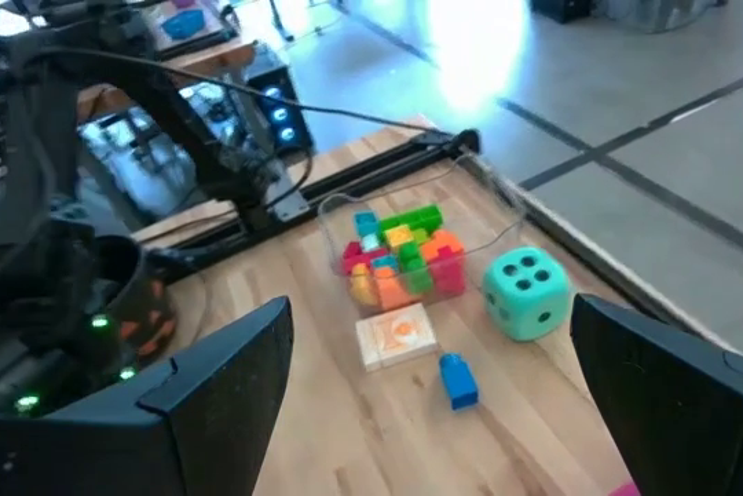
If someone blew on the light-blue block at (527, 287) from the side facing the middle of the photo, which way would it drift in the image, left or right?
Answer: Right
In a coordinate system for this image where y increases upward, would the light-blue block at (527, 287) get a higher y value than the blue block at (460, 383)?
Answer: Yes
Would the blue block at (460, 383) have a smaller row number than the light-blue block at (527, 287) in an image array where row 0 is the top?
Answer: No
